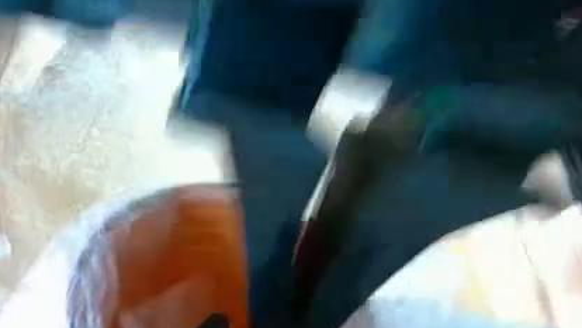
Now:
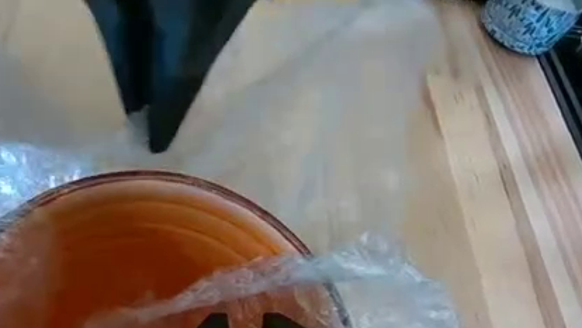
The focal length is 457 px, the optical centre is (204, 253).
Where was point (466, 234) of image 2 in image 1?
[489, 294]
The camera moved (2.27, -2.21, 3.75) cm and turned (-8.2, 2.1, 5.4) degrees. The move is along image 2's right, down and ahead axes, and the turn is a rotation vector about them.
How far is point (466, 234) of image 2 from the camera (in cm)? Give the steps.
Same point in image 1: (489, 294)
Lens distortion: small
Without the rotation = (489, 294) rotated by (8.2, -2.1, -5.4) degrees = (466, 203)
Shift in y = 203 − 234 = -31 px
Pixels from centre = 203 − 253 = -50 px
Depth = (focal length × move down − pixels from centre × move ahead) / shift = (457 × (-2.21) − (-50) × 3.75) / (-31) = (-1009.97 − (-187.5)) / (-31) = -822.47 / (-31) = 26.5 cm
